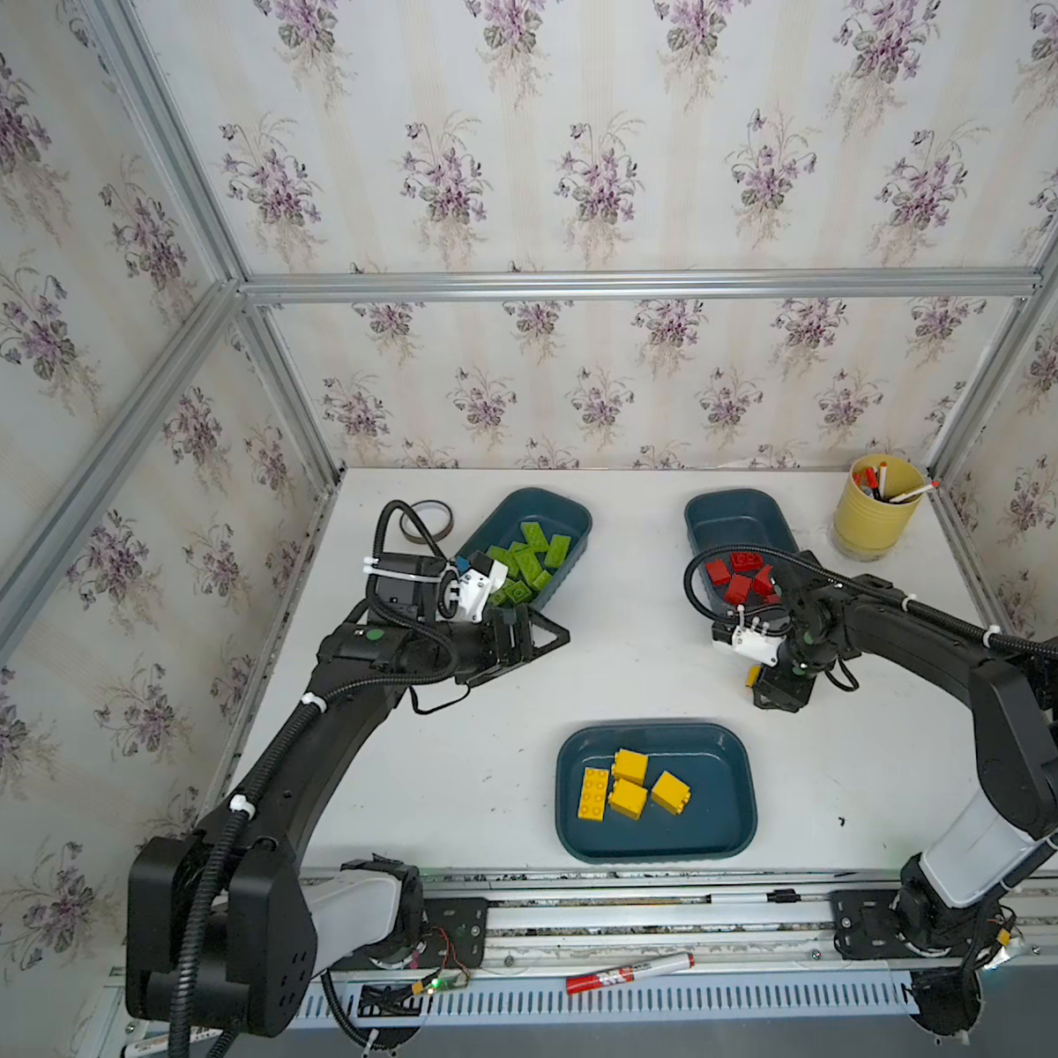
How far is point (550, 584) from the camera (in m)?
1.04
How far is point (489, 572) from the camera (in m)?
0.77
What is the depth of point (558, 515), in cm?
112.0
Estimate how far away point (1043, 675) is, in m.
0.52
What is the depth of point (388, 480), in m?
1.24
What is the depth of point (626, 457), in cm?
125.5
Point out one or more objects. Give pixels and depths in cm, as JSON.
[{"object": "small yellow lego brick", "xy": [628, 798], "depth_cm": 82.2}, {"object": "long yellow lego brick", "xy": [594, 784], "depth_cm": 84.7}, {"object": "green lego brick", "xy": [532, 532], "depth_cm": 112.2}, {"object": "green lego brick upright", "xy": [555, 554], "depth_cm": 109.5}, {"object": "yellow lego brick", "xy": [629, 763], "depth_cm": 85.1}, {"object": "yellow pen cup", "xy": [865, 524], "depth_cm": 102.5}]
